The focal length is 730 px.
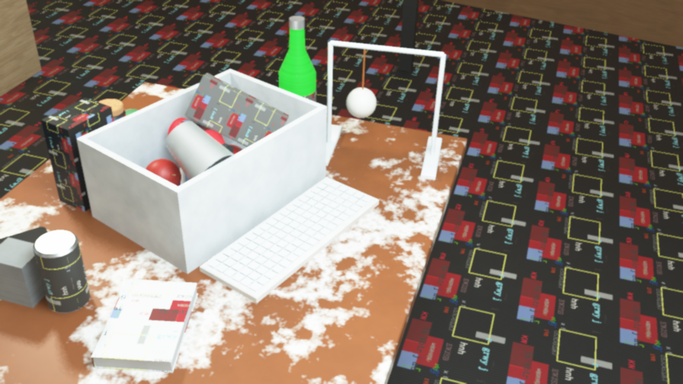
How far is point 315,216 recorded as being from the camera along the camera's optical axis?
137.4 cm

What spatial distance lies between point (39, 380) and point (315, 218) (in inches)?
21.52

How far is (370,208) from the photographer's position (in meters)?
1.416

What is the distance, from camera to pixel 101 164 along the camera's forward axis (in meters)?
1.272

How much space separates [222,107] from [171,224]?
0.269 meters

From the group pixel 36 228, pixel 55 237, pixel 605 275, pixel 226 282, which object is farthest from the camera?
pixel 605 275

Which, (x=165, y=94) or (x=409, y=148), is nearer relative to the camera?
(x=409, y=148)

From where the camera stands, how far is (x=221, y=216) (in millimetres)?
1272

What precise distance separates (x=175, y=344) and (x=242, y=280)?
0.173 m

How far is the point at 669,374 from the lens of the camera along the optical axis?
189.0 cm

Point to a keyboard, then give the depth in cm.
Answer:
(288,239), 131.3 cm

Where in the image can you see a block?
(20,273)

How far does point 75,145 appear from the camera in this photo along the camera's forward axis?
4.330ft

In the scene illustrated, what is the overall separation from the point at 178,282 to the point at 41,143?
1.799 meters

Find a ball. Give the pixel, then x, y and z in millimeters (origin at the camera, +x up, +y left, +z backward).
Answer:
(361,102), at (185, -42, -1510)

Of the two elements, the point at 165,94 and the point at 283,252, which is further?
the point at 165,94

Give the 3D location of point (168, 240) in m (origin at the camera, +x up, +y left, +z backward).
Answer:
(-0.082, 0.295, -1.245)

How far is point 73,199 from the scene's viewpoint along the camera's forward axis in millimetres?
1392

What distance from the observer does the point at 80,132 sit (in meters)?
1.320

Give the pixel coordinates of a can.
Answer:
(62, 271)

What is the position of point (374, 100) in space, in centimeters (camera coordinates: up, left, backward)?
(19.0, -6.9, -152.5)
